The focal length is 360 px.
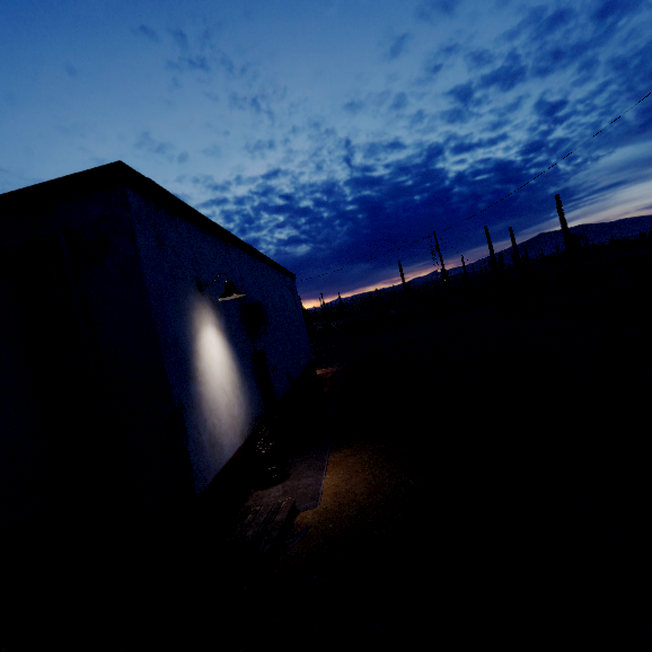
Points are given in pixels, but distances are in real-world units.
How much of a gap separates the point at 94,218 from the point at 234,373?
343 cm

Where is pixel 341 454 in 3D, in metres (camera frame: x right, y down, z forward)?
(0.29, 2.47, 7.05)

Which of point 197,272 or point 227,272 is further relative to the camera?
point 227,272

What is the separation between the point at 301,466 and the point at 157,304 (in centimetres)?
405

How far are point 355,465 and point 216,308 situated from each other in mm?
3759

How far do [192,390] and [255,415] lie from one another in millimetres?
2612

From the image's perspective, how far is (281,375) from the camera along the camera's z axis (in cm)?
1049

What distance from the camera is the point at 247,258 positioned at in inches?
381

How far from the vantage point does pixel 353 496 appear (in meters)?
5.31

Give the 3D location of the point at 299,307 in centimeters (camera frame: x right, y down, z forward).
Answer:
(-128, -90, 1732)

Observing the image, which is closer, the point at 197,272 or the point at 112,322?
the point at 112,322

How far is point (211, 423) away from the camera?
17.7 feet

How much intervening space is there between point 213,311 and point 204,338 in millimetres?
787

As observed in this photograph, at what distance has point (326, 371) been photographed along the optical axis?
1814cm

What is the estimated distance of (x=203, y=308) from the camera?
19.8ft

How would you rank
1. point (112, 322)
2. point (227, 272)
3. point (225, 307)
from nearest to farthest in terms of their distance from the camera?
point (112, 322)
point (225, 307)
point (227, 272)

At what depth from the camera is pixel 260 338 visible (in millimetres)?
9090

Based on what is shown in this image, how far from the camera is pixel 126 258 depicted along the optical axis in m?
4.47

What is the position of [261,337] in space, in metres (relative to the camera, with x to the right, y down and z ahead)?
(-1.66, 0.30, 9.22)

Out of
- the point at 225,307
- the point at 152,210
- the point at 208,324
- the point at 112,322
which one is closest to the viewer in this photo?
the point at 112,322

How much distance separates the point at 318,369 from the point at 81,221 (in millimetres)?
16125

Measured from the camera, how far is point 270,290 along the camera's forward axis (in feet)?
38.1

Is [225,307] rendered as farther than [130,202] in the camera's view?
Yes
